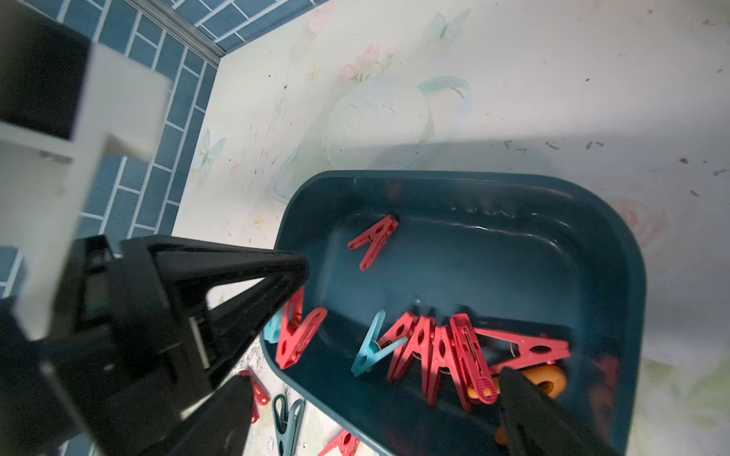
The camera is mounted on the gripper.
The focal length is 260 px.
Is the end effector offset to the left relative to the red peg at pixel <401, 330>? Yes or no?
yes
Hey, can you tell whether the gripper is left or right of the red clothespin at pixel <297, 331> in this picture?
right
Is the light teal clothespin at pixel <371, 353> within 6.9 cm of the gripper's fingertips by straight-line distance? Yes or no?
no
